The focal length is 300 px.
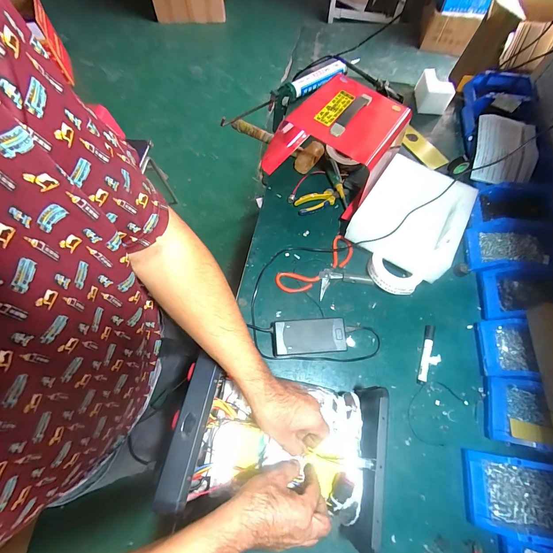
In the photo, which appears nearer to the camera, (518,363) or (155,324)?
(155,324)

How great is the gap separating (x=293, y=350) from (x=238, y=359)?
25.2 centimetres

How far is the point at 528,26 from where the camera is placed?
97.6 cm

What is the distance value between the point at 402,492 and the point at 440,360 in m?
0.265

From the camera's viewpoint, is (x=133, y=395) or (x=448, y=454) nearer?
(x=133, y=395)

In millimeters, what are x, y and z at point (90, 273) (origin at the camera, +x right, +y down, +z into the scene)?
(-146, -3, 235)

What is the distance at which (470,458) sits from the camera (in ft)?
1.782

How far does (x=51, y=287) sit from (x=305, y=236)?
0.626 m

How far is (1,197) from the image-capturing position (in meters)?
0.163

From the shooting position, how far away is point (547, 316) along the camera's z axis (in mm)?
584

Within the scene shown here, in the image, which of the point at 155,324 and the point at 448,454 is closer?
the point at 155,324

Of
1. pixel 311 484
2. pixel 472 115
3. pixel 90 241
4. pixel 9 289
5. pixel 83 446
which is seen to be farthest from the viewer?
pixel 472 115

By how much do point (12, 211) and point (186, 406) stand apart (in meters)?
0.372

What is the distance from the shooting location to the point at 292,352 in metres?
0.612

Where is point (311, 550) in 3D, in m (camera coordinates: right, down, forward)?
(0.060, 0.469, 0.515)

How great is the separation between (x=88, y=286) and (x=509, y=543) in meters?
0.744

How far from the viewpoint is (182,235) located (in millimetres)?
326

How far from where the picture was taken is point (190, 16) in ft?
6.605

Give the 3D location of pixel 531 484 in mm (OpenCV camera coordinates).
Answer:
(458, 372, 539)

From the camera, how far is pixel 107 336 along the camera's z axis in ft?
0.901

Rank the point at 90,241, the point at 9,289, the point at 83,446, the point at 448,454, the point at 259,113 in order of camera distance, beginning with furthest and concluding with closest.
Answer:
1. the point at 259,113
2. the point at 448,454
3. the point at 83,446
4. the point at 90,241
5. the point at 9,289

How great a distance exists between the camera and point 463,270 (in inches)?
28.63

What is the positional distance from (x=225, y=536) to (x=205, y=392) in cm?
18.1
